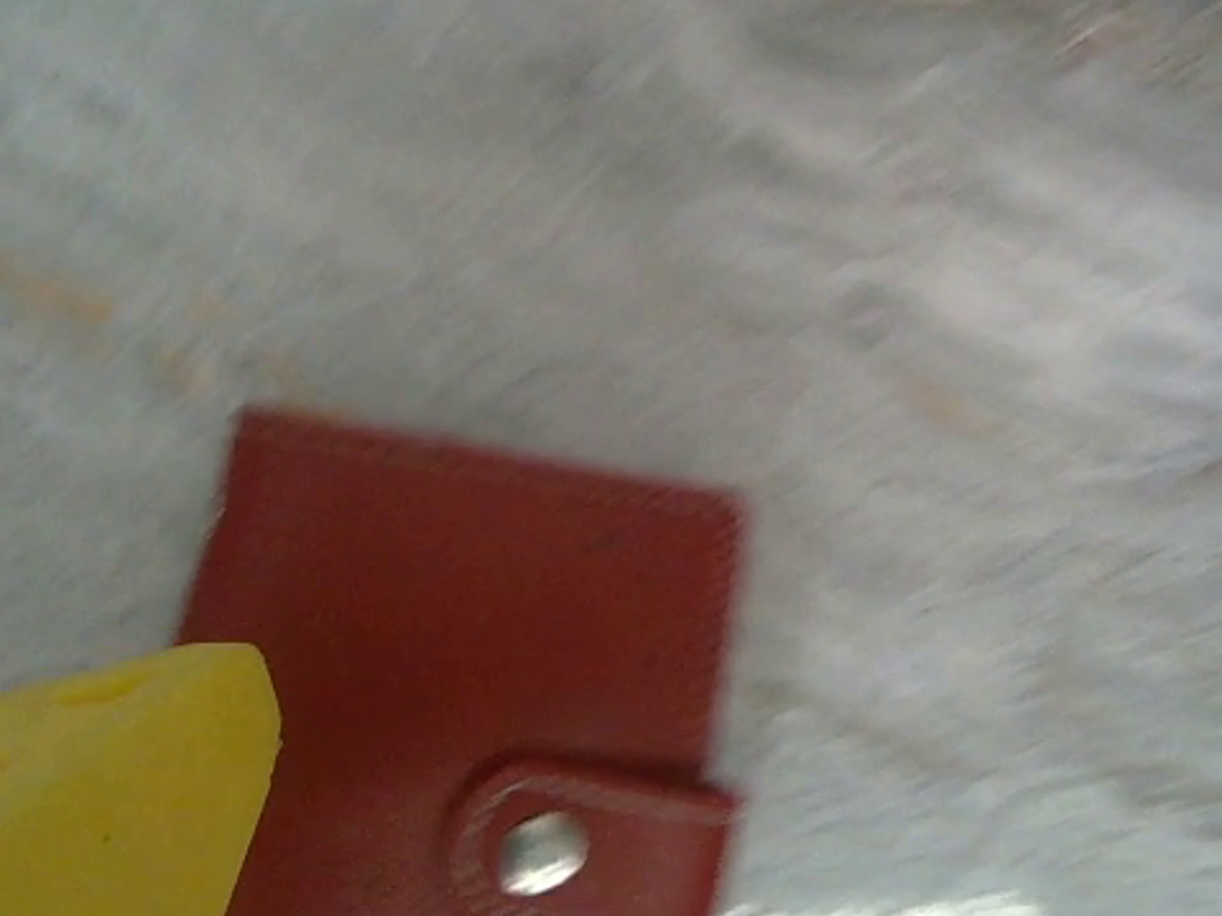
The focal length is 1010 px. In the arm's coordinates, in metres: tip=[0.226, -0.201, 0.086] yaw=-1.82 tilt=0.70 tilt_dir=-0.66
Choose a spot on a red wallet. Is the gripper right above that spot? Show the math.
Red wallet: at (485, 628)
Where the gripper would land: (645, 631)
Offset right in the image ≈ -0.023 m
Offset up in the image ≈ 0.000 m
Image right, in the arm's axes = (cos(yaw), sin(yaw)) = (cos(-1.82), sin(-1.82)) = (-0.247, -0.969)
Image up, in the arm's axes = (-sin(yaw), cos(yaw)) = (0.969, -0.247)
Move = offset right × image right + offset up × image up = -0.023 × (-0.247, -0.969) + 0.000 × (0.969, -0.247) = (0.006, 0.022) m
Goal = tip + move = (0.226, -0.201) + (0.006, 0.022) = (0.232, -0.179) m
Distance to move = √(0.006² + 0.022²) = 0.023 m
Lined up (within 0.02 m)? 0.023 ≥ 0.02, so no
